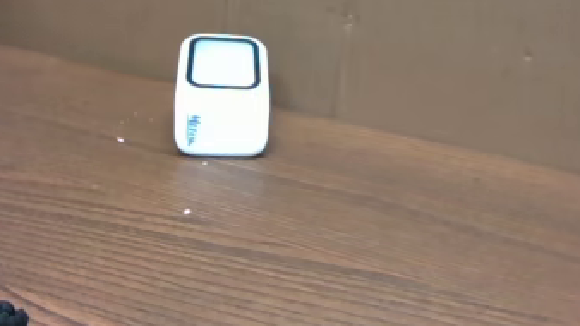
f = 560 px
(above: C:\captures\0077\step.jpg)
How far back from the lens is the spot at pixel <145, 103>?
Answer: Looks like 65.0cm.
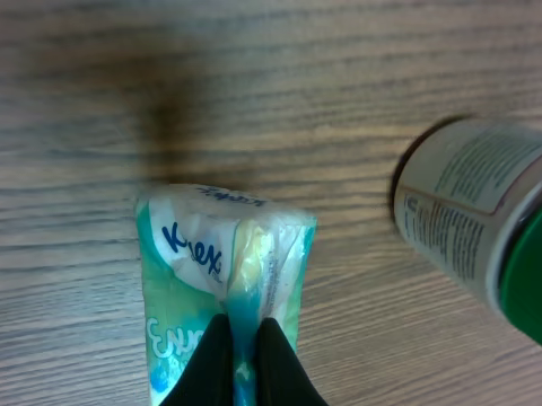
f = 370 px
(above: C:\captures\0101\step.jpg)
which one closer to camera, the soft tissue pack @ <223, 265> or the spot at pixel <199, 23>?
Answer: the soft tissue pack @ <223, 265>
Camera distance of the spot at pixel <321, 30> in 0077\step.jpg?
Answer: It's about 62.0cm away.
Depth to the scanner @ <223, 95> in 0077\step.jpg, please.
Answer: 52.9cm from the camera.
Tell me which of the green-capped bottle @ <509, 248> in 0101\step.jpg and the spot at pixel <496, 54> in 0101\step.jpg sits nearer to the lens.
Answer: The green-capped bottle @ <509, 248> in 0101\step.jpg is in front.
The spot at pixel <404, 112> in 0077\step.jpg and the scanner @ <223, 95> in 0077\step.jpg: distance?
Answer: Looks like 21.5cm.
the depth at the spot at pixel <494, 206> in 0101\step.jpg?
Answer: Roughly 11.9cm from the viewpoint.
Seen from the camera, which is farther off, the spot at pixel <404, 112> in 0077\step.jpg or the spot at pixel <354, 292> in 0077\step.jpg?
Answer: I'd go with the spot at pixel <404, 112> in 0077\step.jpg.
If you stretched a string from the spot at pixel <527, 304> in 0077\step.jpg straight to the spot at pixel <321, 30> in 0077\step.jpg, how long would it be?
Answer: Looks like 36.4cm.
